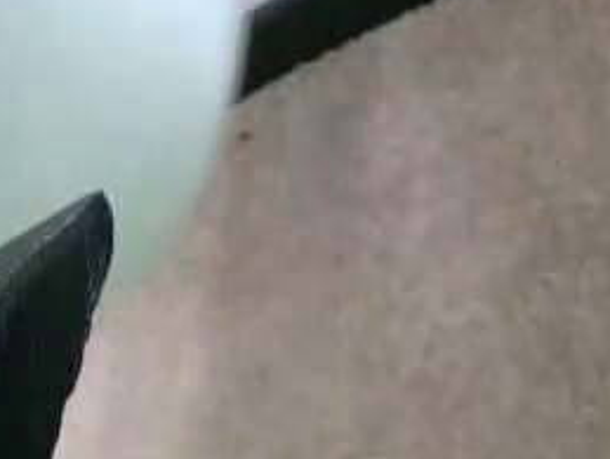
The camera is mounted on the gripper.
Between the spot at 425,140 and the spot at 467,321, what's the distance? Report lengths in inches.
4.1 inches

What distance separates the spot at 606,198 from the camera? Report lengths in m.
0.365 metres

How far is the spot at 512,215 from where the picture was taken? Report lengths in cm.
40.1 centimetres

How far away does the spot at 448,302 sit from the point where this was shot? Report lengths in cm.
40.8 centimetres

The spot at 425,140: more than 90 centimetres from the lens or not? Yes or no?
no

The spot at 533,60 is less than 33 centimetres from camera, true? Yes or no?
no

